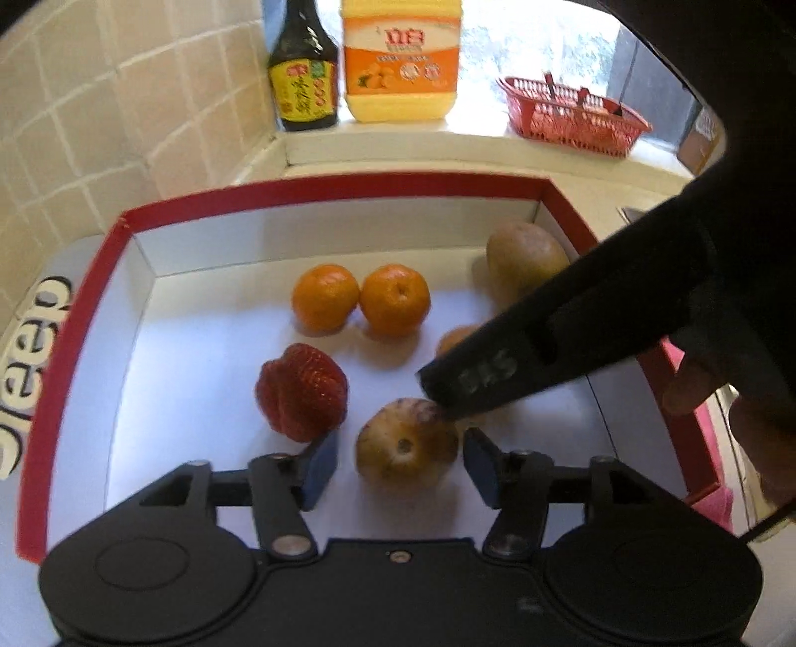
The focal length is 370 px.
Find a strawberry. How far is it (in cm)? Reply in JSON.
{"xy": [302, 391], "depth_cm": 15.4}
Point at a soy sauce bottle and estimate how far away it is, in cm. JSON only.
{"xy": [302, 70], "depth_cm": 33.4}
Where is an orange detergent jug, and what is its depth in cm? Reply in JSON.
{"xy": [400, 60], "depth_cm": 34.0}
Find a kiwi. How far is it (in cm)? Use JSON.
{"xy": [522, 257], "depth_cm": 20.4}
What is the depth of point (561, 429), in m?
0.191
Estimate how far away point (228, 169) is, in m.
0.309
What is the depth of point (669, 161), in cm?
42.3
